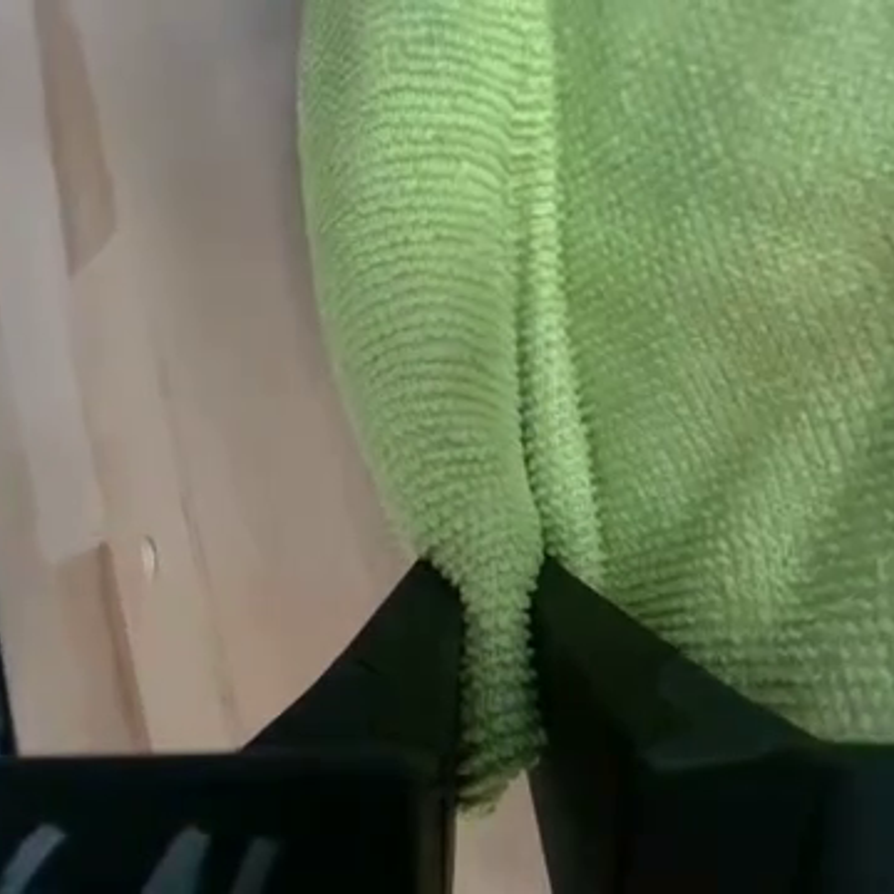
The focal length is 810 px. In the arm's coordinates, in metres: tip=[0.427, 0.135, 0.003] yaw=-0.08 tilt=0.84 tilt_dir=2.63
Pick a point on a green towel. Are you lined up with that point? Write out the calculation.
Green towel: pixel (756, 249)
Going straight down, the gripper lands at: (541, 574)
Offset right in the picture ≈ 0.031 m
Offset up in the picture ≈ 0.043 m
Picture right, in the arm's axes = (cos(yaw), sin(yaw)) = (cos(-0.08), sin(-0.08)) = (0.997, -0.080)
Picture up, in the arm's axes = (-sin(yaw), cos(yaw)) = (0.080, 0.997)
Move = offset right * picture right + offset up * picture up = 0.031 * (0.997, -0.080) + 0.043 * (0.080, 0.997) = (0.034, 0.040) m
Goal = tip + move = (0.427, 0.135) + (0.034, 0.040) = (0.461, 0.175) m
Distance to move = sqrt(0.034^2 + 0.040^2) = 0.052 m
Lined up (within 0.02 m)? 0.052 >= 0.02, so no
